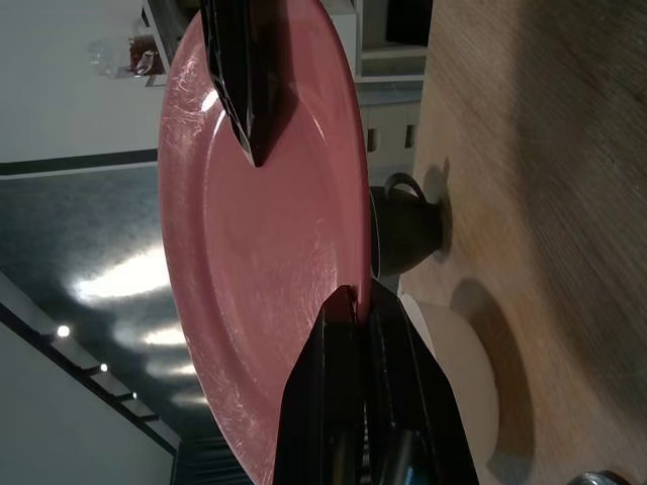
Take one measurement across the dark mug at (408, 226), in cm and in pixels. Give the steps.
True size ~ 8.5 cm
Opposite edges: (407, 175), (409, 270)
Apparent size = sqrt((409 - 407)**2 + (270 - 175)**2) = 95 px
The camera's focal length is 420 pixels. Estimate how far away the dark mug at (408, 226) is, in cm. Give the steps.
Depth = focal length * true size / apparent size = 420 * 8.5 / 95 = 37.6 cm
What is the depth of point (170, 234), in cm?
22.8
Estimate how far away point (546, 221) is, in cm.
22.2
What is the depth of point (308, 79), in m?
0.123
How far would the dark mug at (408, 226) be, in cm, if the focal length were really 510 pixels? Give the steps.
Depth = focal length * true size / apparent size = 510 * 8.5 / 95 = 45.6 cm
